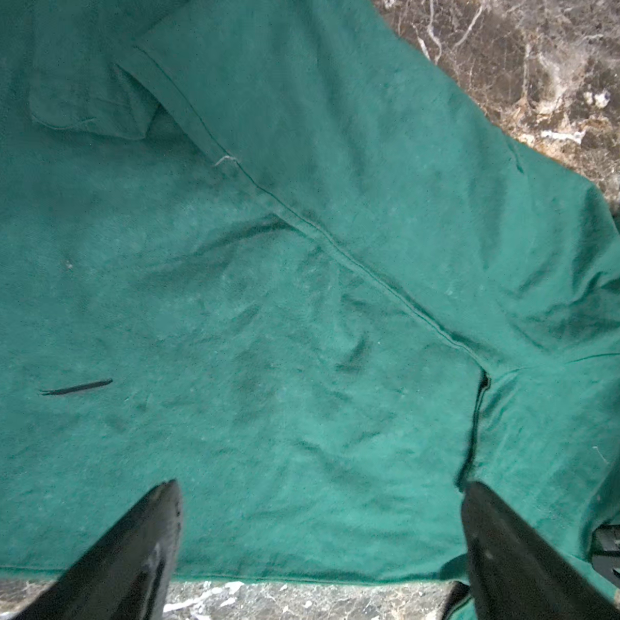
Input: Along the tool's pointing axis, how far past the tip is the cloth at pixel (230, 216)?
Output: 13.9 cm
Input: Which way, up or down in the wrist camera picture, should the jaws move so they point straight at the cloth at pixel (230, 216)?
Output: up
Input: Which way is the cloth at pixel (230, 216), left or right of the gripper jaws?
Output: left
